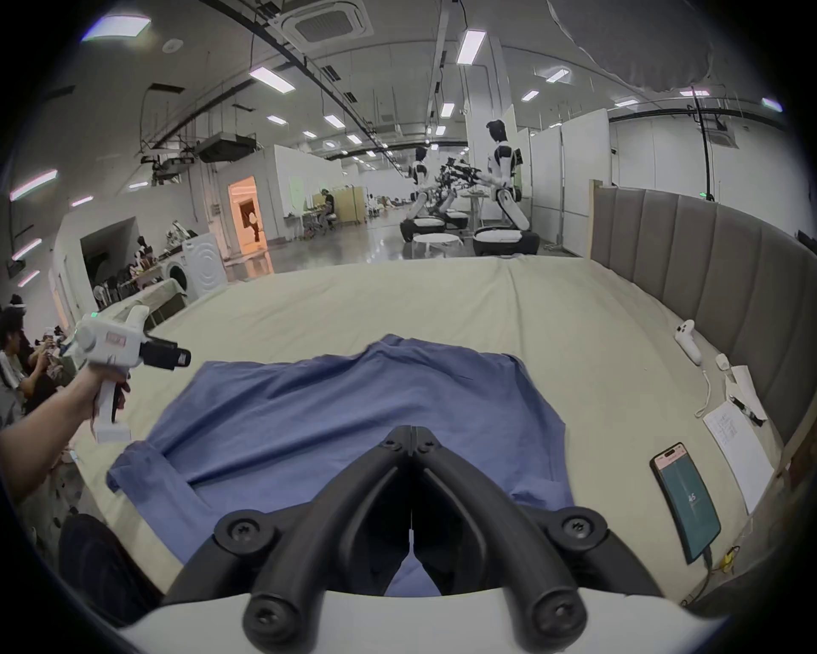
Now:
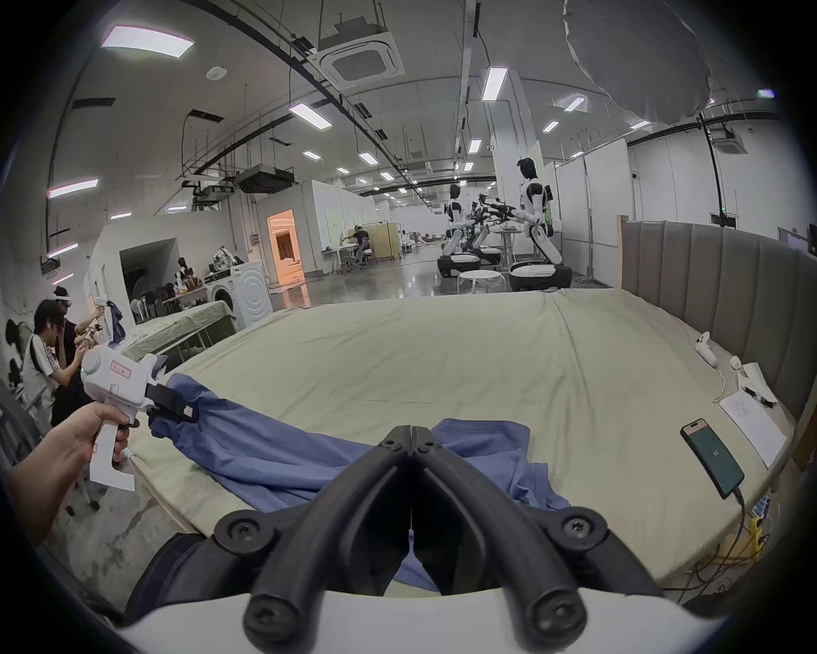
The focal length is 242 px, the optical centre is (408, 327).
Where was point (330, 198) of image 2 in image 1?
[293, 163]
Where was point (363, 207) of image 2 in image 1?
[329, 172]
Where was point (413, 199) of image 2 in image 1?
[382, 163]
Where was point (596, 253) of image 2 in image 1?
[567, 222]
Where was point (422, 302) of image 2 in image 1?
[360, 268]
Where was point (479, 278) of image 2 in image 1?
[434, 242]
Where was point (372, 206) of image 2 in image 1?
[340, 170]
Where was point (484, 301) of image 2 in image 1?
[429, 267]
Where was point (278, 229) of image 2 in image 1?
[240, 198]
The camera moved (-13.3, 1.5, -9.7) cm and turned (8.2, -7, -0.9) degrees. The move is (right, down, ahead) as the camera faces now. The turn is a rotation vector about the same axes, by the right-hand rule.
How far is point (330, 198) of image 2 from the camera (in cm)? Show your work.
Same point in image 1: (293, 163)
Lens distortion: too large to triangulate
Depth by eye ≈ 720.6 cm
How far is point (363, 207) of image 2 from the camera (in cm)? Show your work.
Same point in image 1: (329, 172)
Lens distortion: too large to triangulate
Depth by eye ≈ 760.3 cm
